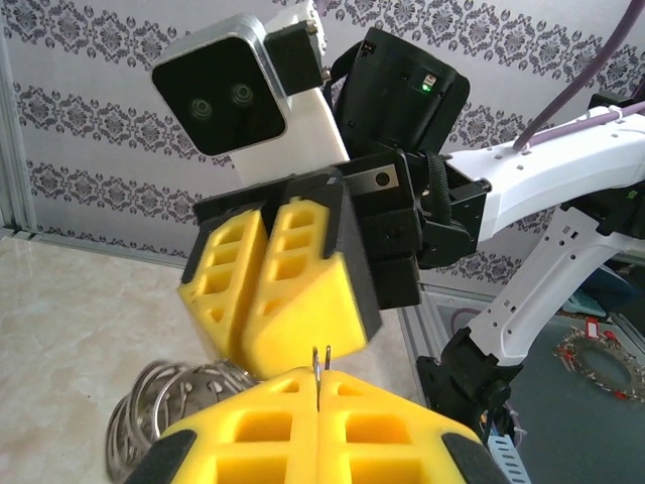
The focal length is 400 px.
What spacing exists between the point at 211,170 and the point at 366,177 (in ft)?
1.930

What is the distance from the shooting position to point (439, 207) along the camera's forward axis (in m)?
0.258

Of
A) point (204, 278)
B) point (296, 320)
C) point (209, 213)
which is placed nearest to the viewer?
point (296, 320)

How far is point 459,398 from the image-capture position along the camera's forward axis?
52.8 centimetres

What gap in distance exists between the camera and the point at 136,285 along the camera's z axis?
649 mm

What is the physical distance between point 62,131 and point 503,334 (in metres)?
0.746

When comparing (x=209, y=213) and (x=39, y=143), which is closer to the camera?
(x=209, y=213)

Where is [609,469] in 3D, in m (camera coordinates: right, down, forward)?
(0.418, 0.319, 0.559)

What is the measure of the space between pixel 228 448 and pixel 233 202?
128mm

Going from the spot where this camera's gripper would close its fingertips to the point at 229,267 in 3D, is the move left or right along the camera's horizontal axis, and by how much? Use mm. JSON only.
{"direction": "left", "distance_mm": 30}

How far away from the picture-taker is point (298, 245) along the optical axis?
133mm

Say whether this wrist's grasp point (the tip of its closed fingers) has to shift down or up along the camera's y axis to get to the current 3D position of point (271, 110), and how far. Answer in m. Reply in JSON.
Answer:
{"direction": "up", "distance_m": 0.088}

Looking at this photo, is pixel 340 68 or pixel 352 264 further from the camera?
pixel 340 68

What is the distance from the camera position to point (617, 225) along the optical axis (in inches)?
14.92

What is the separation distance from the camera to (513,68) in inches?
24.42

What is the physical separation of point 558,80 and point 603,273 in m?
0.466

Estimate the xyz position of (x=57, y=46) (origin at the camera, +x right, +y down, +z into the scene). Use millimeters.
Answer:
(-394, -303, 598)

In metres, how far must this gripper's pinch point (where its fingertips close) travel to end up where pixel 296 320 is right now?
0.022

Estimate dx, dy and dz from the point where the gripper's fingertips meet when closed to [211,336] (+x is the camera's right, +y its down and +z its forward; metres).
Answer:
(-0.031, -0.008, 0.020)

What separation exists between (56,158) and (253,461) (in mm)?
799

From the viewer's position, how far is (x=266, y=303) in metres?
0.114

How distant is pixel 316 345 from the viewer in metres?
0.115

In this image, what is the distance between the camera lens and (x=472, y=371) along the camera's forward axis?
0.496m

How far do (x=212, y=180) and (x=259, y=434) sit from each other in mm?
687

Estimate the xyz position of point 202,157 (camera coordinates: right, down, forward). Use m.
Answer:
(-0.200, -0.154, 0.696)

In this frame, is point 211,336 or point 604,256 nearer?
point 211,336

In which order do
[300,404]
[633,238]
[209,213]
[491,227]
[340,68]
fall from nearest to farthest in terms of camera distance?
[300,404] < [209,213] < [340,68] < [491,227] < [633,238]
